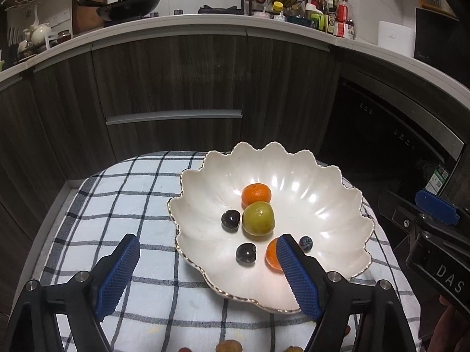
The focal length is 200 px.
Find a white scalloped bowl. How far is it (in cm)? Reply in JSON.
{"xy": [311, 204], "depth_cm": 30.5}
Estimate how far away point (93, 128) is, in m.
0.784
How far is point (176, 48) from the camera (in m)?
0.592
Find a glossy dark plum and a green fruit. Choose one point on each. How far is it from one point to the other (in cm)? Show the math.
Glossy dark plum: pixel (230, 219), depth: about 27.4 cm
Green fruit: pixel (258, 216), depth: about 25.0 cm
Gap across the image: about 3.4 cm
Depth gap = 27.4 - 25.0 = 2.4 cm
Distance = sqrt(gap across the image^2 + depth gap^2) = sqrt(3.4^2 + 2.4^2) = 4.2 cm
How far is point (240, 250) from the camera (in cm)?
23.7
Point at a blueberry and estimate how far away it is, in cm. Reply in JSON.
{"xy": [306, 243], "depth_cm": 24.3}
